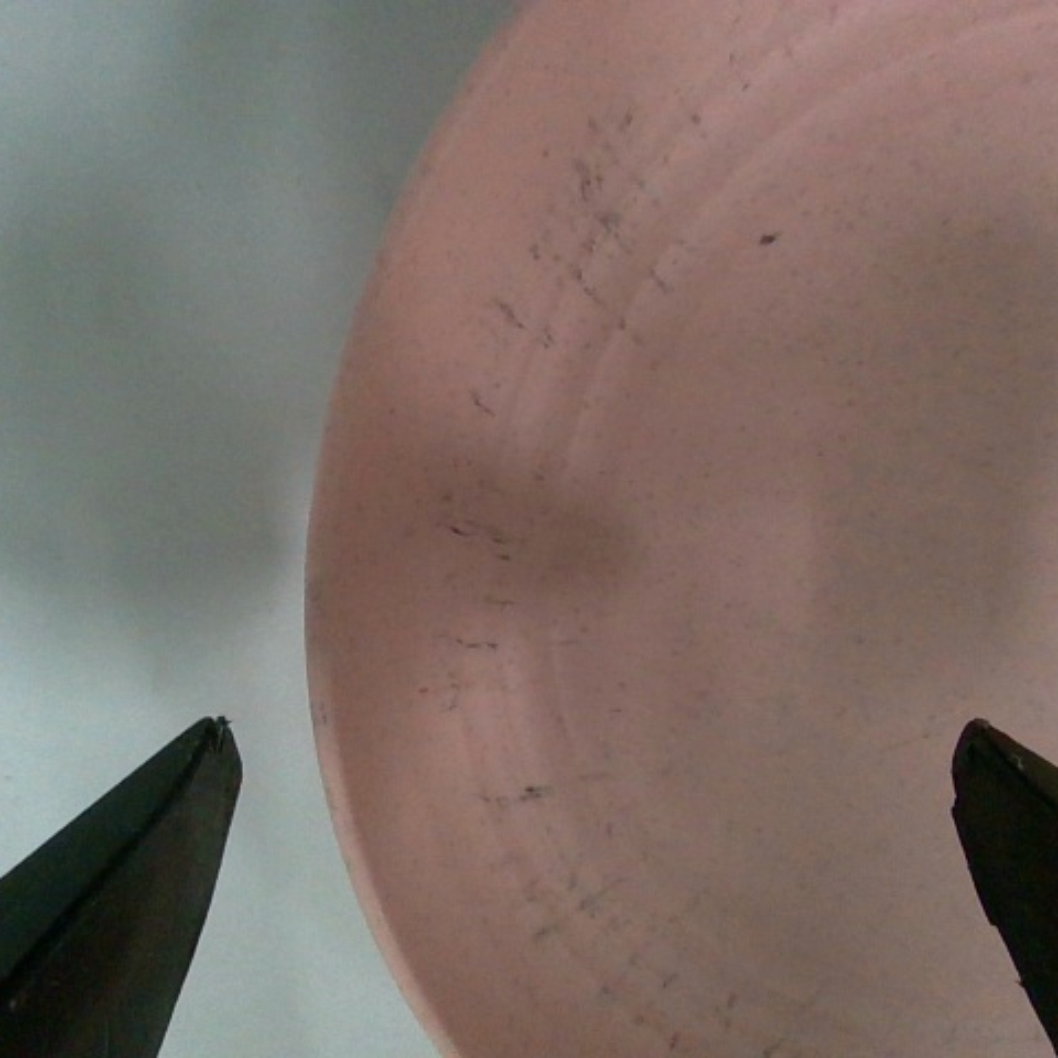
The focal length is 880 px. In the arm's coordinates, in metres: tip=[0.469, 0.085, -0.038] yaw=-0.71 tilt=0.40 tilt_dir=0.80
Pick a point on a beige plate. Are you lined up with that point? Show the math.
Beige plate: at (765, 439)
Where the gripper would land: (552, 666)
Error right in the picture ≈ 0.032 m
Error up in the picture ≈ 0.034 m
Picture right, in the arm's axes = (cos(yaw), sin(yaw)) = (cos(-0.71), sin(-0.71)) = (0.758, -0.652)
Picture up, in the arm's axes = (-sin(yaw), cos(yaw)) = (0.652, 0.758)
Move = error right × picture right + error up × picture up = 0.032 × (0.758, -0.652) + 0.034 × (0.652, 0.758) = (0.046, 0.005) m
New position = tip + move = (0.469, 0.085) + (0.046, 0.005) = (0.515, 0.090) m
Distance to move = √(0.046² + 0.005²) = 0.046 m
Lined up (within 0.02 m)? 0.046 ≥ 0.02, so no
